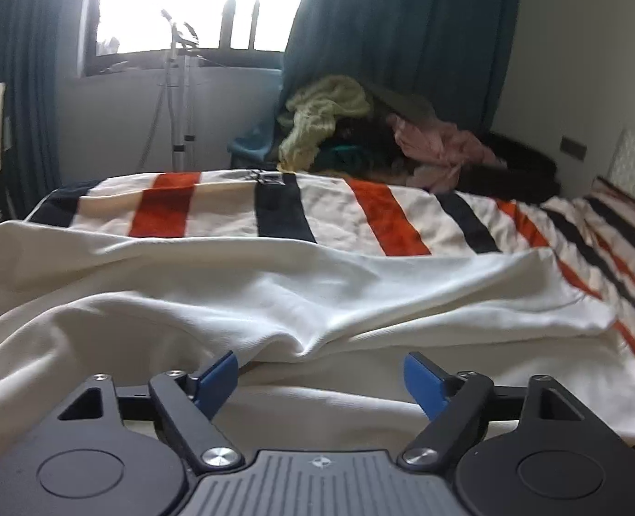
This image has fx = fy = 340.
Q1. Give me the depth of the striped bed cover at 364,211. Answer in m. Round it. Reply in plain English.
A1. Its depth is about 0.7 m.

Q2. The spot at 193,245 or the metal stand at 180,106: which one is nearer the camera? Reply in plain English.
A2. That would be the spot at 193,245.

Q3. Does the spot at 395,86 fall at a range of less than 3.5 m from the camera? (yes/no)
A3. Yes

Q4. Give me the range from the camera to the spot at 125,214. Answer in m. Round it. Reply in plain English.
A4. Close to 0.5 m.

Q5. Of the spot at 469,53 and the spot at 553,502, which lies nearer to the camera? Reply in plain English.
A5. The spot at 553,502 is closer to the camera.

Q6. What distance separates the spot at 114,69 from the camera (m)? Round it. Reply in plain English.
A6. About 1.3 m.

